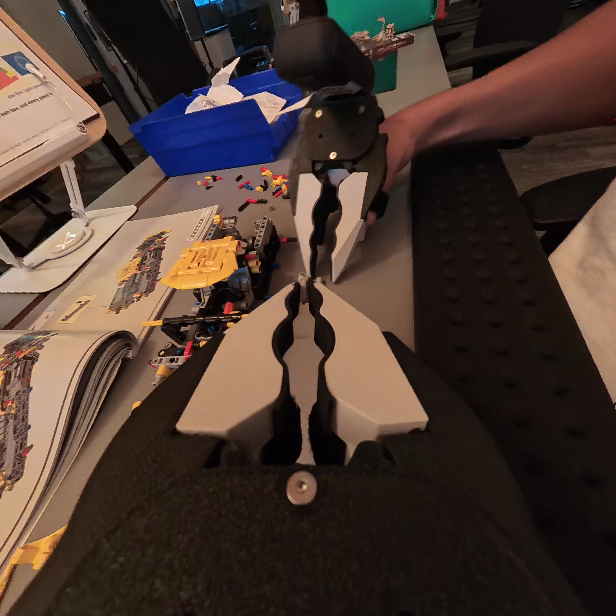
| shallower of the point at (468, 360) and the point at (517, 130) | point at (468, 360) |
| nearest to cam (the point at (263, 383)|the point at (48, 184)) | point at (263, 383) |
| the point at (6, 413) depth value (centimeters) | 22.3 |
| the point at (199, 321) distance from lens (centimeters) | 21.6 |
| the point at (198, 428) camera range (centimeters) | 6.4 |
